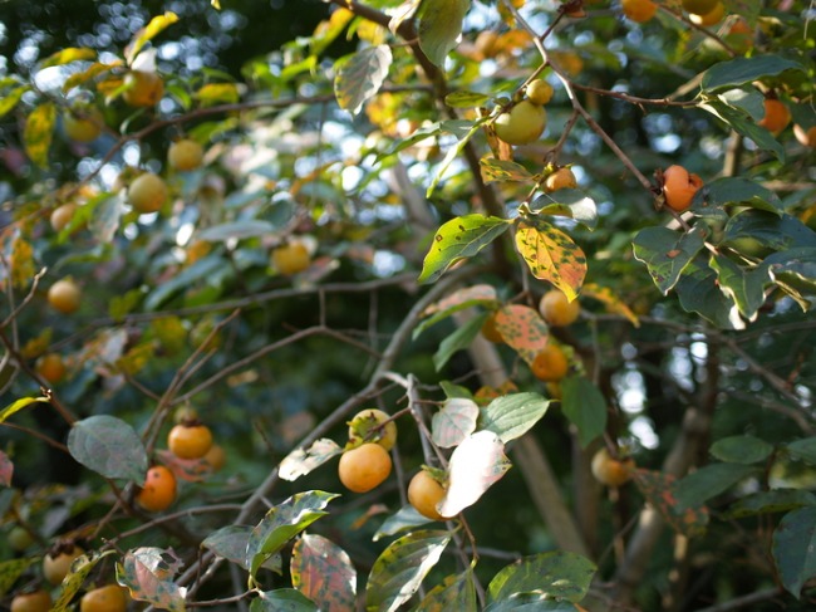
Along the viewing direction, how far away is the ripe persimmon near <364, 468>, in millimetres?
The ripe persimmon near <364, 468> is at a depth of 824 millimetres.
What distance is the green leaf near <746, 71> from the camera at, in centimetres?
The range from the camera to the green leaf near <746, 71> is 83.3 centimetres.
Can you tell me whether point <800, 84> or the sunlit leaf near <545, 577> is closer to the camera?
Comparing how far point <800, 84> and the sunlit leaf near <545, 577> are from the camera, the nearer is the sunlit leaf near <545, 577>.
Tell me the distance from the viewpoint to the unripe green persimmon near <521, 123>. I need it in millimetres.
In camera coordinates, the unripe green persimmon near <521, 123> has a depth of 870 millimetres.
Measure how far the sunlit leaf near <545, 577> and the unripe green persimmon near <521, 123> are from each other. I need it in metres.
The actual distance between the sunlit leaf near <545, 577> and the unripe green persimmon near <521, 123> is close to 0.326 metres.
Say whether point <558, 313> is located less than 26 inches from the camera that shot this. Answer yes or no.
no
